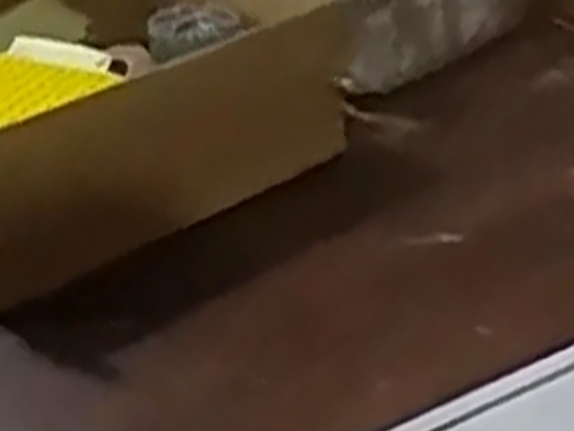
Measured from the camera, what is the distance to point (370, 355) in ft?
2.451

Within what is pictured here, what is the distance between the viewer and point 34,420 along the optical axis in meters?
0.717

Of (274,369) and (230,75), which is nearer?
(274,369)

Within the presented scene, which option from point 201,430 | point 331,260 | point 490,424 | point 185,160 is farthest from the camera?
point 185,160

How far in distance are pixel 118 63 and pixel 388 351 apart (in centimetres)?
29.9

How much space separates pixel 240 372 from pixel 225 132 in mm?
248

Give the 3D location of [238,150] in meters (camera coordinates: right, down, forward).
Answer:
(-0.035, -0.047, 0.922)

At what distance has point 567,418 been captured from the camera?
1.819ft

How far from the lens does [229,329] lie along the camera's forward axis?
29.04 inches

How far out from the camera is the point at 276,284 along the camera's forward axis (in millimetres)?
763

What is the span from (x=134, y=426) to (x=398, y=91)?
44.6 cm

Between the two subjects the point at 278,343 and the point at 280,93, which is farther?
the point at 280,93

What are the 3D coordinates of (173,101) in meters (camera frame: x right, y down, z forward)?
(-0.078, -0.078, 0.874)

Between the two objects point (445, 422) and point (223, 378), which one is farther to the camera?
point (223, 378)

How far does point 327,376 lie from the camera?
2.392 ft

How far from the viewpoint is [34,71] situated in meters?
0.902

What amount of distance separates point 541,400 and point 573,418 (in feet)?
0.060

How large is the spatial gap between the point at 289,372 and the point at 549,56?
0.503 metres

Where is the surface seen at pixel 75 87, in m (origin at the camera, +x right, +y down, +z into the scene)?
(-0.145, -0.087, 0.874)

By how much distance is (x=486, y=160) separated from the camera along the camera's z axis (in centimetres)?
91.6

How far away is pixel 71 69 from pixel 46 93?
0.037m

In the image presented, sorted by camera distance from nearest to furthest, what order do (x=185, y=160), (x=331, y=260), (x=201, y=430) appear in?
(x=201, y=430)
(x=331, y=260)
(x=185, y=160)

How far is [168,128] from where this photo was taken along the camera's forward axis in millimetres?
876
